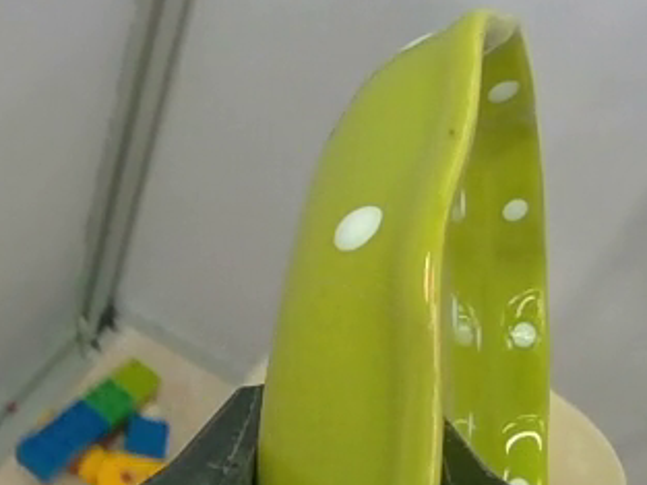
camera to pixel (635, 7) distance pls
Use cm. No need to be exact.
About 57 centimetres from the camera.
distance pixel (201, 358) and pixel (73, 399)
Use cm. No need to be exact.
Close to 13 centimetres.
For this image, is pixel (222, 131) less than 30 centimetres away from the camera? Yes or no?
no
